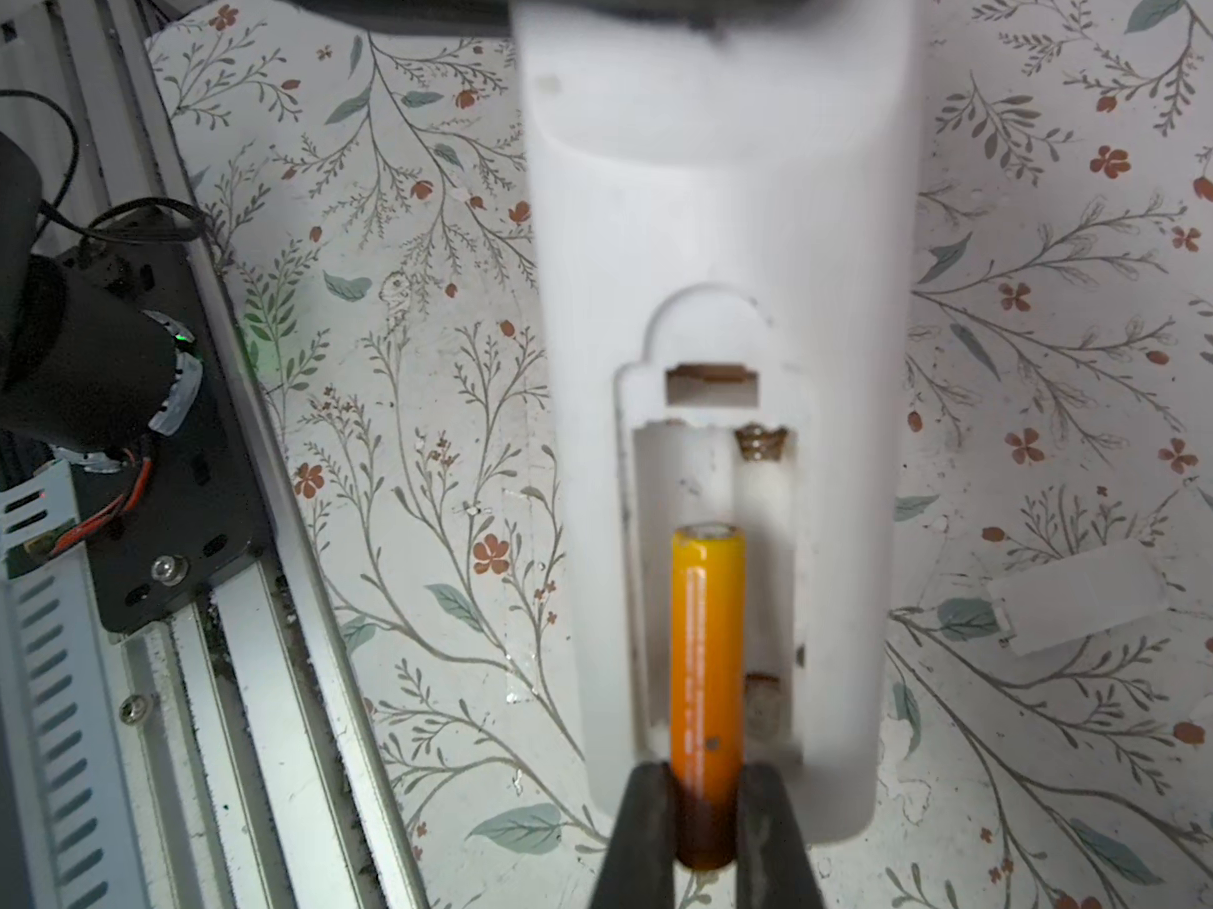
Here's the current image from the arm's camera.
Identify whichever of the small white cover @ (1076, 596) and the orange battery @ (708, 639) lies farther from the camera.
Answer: Looks like the small white cover.
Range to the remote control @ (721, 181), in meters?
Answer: Its depth is about 0.077 m.
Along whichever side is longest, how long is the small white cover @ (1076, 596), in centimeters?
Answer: I'd say 6.0 cm.
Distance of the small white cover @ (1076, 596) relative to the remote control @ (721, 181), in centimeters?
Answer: Estimated: 22.0 cm.
